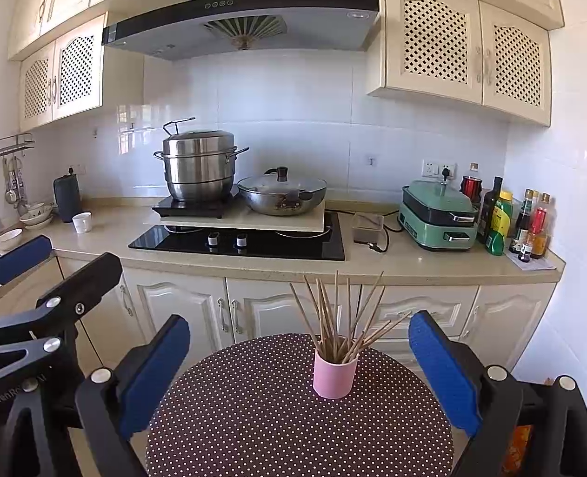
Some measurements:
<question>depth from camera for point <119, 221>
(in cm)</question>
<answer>roughly 116.9 centimeters</answer>
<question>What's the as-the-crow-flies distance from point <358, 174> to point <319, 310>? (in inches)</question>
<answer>roughly 34.6 inches</answer>
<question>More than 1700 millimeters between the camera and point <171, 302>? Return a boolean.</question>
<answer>false</answer>
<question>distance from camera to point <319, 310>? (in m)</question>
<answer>roughly 0.526 meters</answer>
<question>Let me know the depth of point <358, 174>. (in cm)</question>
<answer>roughly 125.3 centimeters</answer>
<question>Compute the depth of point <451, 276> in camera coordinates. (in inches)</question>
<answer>roughly 30.1 inches</answer>
